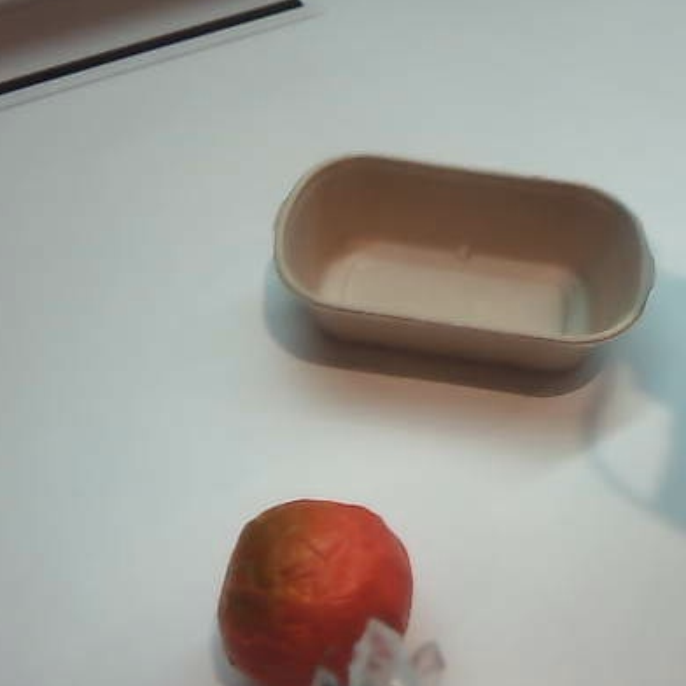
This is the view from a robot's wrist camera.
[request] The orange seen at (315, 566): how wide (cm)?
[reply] 6.9 centimeters
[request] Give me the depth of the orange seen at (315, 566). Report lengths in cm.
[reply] 28.0 centimeters
